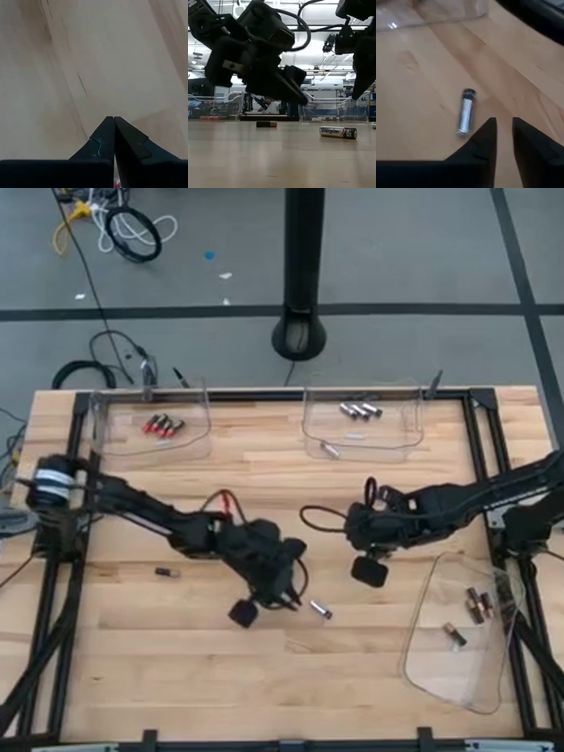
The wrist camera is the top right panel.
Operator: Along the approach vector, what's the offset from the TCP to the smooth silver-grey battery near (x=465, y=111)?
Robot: 0.050 metres
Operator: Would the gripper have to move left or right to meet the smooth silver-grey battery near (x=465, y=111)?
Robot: left
